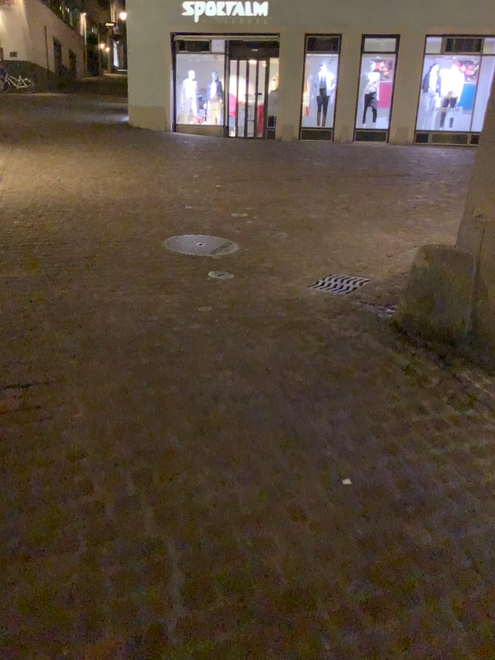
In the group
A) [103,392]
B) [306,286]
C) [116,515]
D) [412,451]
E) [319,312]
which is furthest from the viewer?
[306,286]

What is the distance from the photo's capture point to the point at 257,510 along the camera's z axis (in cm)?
187

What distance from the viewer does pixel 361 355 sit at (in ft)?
10.0

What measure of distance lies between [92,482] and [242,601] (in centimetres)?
70

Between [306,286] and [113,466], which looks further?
[306,286]

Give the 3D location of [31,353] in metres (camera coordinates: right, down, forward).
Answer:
(-1.12, 0.16, 2.82)

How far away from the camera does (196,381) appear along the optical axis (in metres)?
2.66

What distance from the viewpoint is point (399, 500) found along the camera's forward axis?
6.52ft

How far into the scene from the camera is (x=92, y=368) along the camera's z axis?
270 cm

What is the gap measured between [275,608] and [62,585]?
0.60 m

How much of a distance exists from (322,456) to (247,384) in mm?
616

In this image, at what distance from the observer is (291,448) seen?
223 centimetres

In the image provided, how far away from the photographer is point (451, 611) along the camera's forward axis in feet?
5.16

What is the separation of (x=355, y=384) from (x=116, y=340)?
132 cm

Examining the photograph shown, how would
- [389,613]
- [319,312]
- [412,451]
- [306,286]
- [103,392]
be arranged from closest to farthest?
[389,613], [412,451], [103,392], [319,312], [306,286]

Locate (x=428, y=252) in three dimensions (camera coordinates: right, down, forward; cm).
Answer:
(112, -43, 337)

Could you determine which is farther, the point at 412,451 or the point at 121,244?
the point at 121,244

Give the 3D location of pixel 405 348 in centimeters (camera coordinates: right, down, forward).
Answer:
(93, 15, 318)

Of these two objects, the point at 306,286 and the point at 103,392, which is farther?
the point at 306,286

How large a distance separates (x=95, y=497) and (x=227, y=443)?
577 mm

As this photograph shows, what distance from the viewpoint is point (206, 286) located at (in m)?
3.97

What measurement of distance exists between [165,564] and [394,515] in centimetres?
82

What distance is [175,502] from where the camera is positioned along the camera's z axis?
187 cm
